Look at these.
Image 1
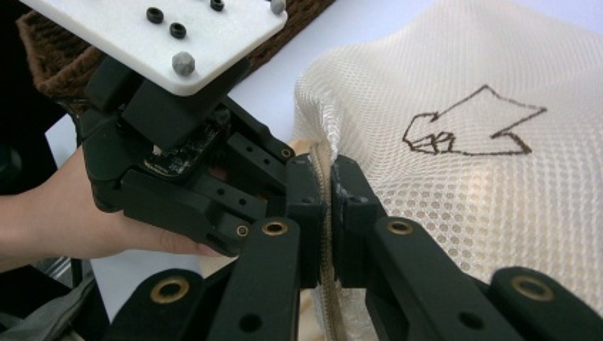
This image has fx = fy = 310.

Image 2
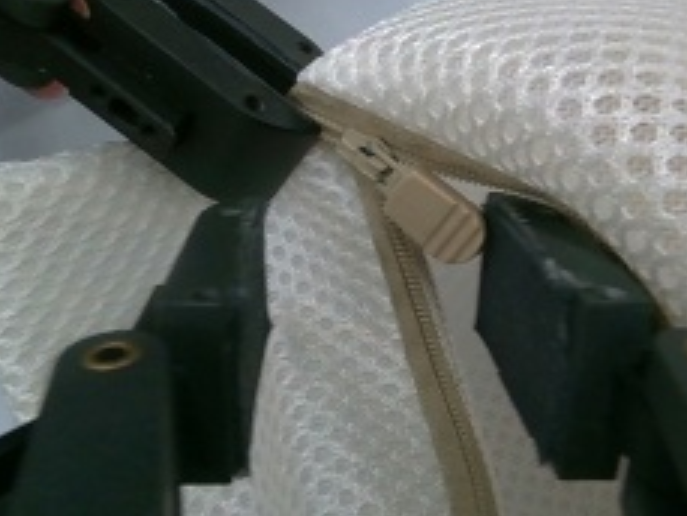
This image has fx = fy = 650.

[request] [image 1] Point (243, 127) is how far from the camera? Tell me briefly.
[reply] Looks like 160 mm.
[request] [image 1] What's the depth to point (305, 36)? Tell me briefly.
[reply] Looks like 376 mm.
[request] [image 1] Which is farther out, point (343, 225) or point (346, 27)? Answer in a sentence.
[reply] Point (346, 27) is further away.
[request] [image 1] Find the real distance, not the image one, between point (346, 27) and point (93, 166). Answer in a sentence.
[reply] That's roughly 317 mm.
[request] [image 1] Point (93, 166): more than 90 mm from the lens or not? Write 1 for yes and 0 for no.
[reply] 1
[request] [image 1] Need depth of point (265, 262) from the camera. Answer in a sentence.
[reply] Its depth is about 60 mm.
